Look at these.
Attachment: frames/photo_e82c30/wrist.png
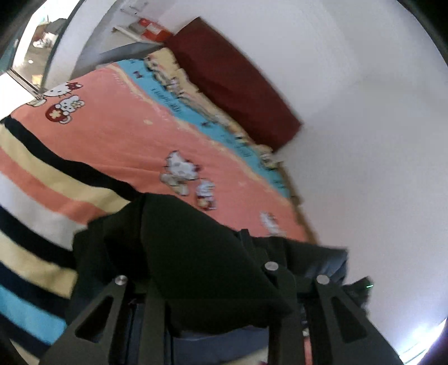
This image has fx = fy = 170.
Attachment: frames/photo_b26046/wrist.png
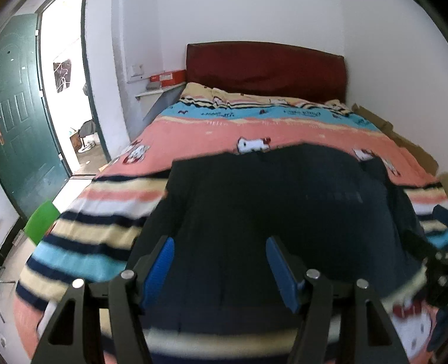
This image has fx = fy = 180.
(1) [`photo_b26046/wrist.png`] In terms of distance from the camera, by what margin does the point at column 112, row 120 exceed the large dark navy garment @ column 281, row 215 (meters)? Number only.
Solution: 0.853
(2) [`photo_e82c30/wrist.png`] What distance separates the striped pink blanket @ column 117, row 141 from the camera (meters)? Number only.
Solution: 0.391
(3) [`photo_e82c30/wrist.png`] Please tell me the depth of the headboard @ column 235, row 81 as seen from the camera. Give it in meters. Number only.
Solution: 1.206
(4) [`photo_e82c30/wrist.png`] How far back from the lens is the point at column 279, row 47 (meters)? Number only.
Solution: 1.070
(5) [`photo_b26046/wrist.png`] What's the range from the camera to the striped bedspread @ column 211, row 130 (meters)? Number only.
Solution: 0.771
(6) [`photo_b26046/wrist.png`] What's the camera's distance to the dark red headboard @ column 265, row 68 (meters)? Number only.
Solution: 1.262
